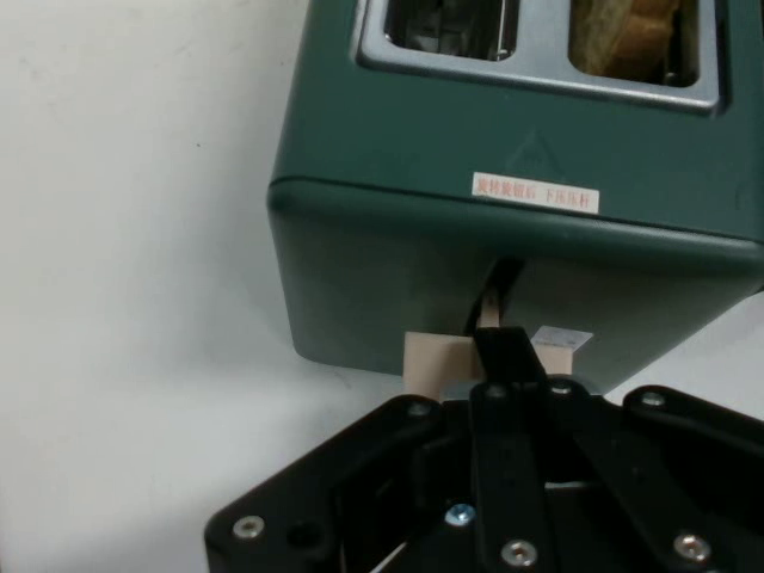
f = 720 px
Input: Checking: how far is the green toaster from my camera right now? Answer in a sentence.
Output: The camera sees the green toaster at a depth of 17.5 centimetres.
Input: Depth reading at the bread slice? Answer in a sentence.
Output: As far as I can tell, the bread slice is 20.5 centimetres from the camera.
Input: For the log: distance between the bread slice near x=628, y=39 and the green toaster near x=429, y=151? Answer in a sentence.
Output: The estimated distance from the green toaster near x=429, y=151 to the bread slice near x=628, y=39 is 7.5 centimetres.
